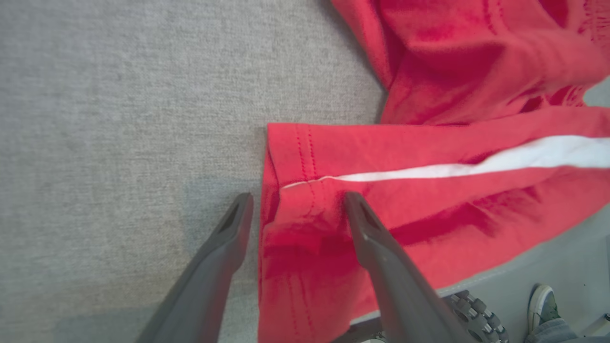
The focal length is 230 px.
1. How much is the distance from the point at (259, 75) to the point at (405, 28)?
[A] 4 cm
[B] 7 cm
[B] 7 cm
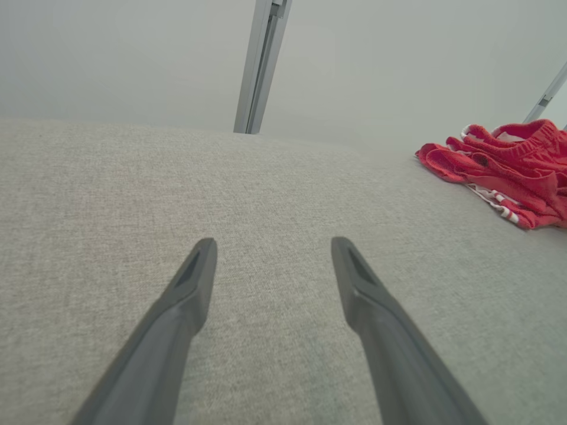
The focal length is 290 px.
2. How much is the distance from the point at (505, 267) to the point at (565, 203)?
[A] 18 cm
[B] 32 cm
[A] 18 cm
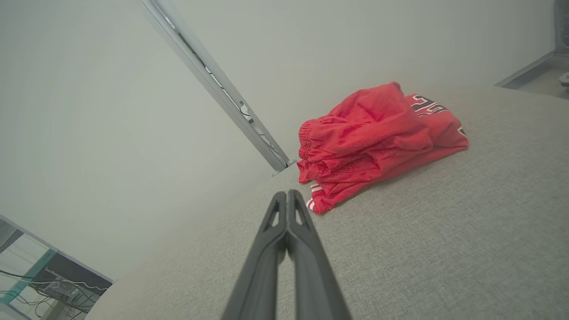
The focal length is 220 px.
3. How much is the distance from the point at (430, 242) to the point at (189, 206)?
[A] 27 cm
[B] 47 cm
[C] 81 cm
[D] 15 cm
[C] 81 cm
